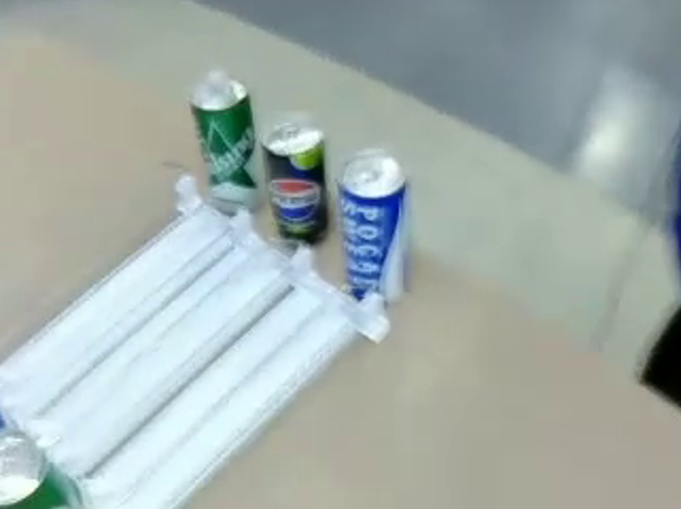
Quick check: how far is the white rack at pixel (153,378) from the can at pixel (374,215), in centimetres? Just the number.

22.2

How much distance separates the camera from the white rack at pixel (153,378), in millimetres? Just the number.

623

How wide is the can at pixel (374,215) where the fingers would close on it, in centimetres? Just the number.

4.8

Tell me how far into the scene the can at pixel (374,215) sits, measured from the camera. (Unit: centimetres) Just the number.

55.7

